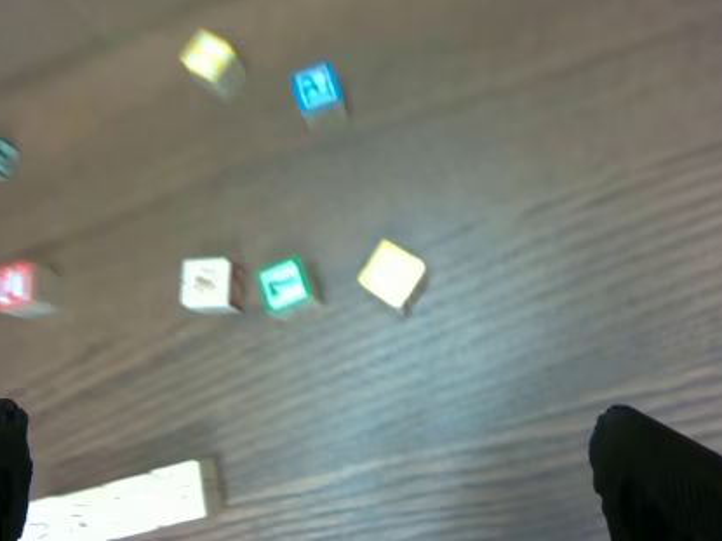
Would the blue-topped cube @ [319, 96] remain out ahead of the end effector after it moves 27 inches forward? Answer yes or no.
no
